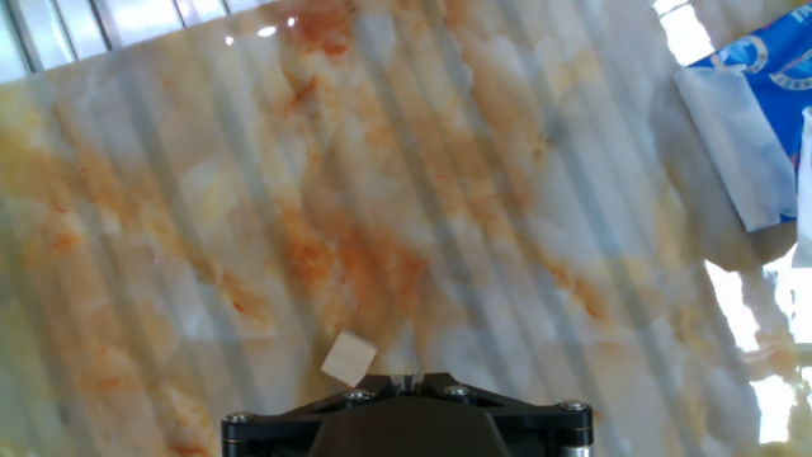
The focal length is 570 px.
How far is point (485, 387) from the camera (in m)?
0.30
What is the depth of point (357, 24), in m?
0.30
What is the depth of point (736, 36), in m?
0.32
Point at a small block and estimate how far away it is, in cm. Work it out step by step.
Location: (350, 356)
Opposite edges: (338, 378), (360, 338)
Size in pixels = sqrt((360 - 338)^2 + (378 - 338)^2) = 46 px
Real size: about 2.3 cm
Depth = focal length * real size / size in pixels = 570 * 2.3 / 46 = 28.5 cm
